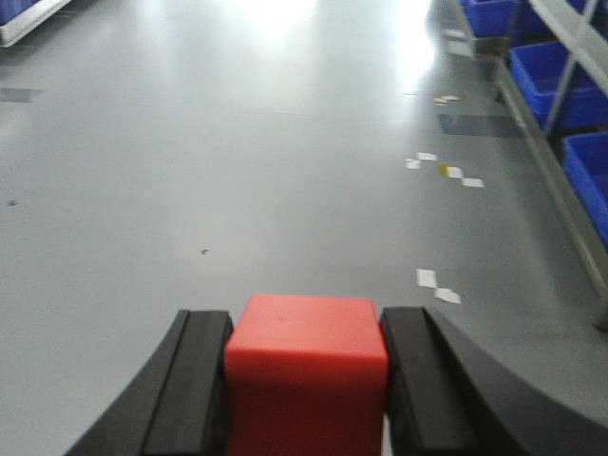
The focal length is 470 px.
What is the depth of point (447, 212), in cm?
166.2
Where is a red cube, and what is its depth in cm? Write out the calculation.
Position in the image: (306, 365)
Endpoints: (226, 375), (387, 375)
Size in the image = 387 - 226 = 161 px
Actual size: about 3.6 cm
Distance = focal length * actual size / size in the image = 470 * 3.6 / 161 = 10.5 cm
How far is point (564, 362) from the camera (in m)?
1.21
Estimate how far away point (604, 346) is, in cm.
124.1
